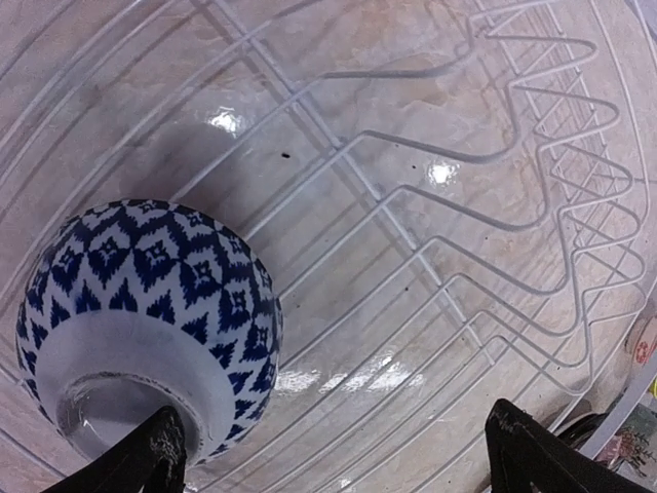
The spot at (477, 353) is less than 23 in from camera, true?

Yes

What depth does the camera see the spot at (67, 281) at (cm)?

8.4 cm

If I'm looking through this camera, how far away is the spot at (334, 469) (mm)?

228 mm

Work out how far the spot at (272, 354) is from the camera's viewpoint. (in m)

0.121 m

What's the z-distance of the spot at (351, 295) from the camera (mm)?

193 mm

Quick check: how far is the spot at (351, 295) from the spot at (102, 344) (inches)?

5.2 in

